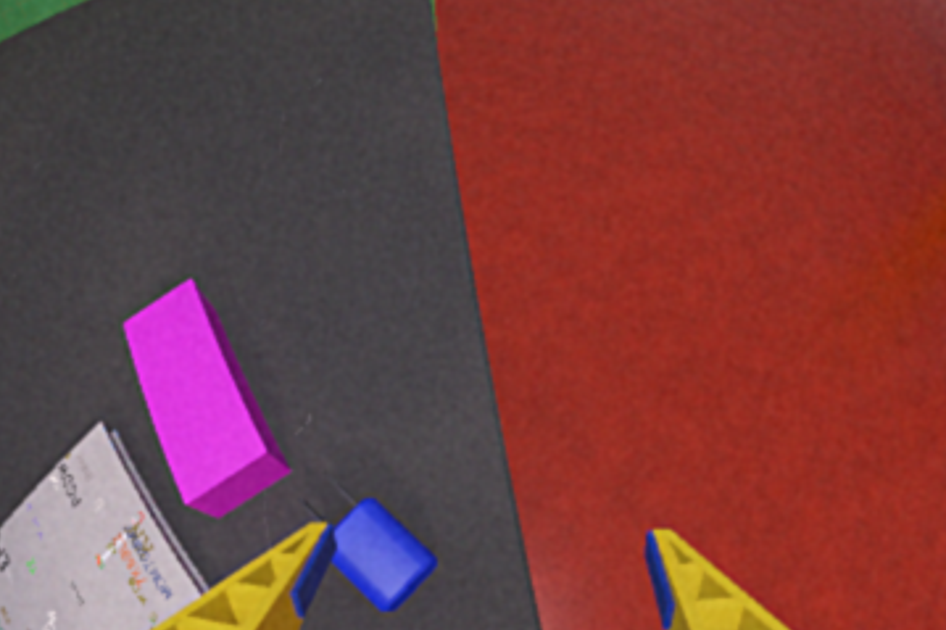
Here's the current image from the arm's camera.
(1) To point my fingers straight at the plug at x=378, y=552, up or down in my image?
Solution: down
(2) Please estimate how far the block at x=201, y=404 lies ahead of the gripper tips along its pointing axis.
Solution: about 6.3 centimetres
(3) Q: lateral offset of the block at x=201, y=404 from the end effector's fingertips.
Solution: 10.5 centimetres left
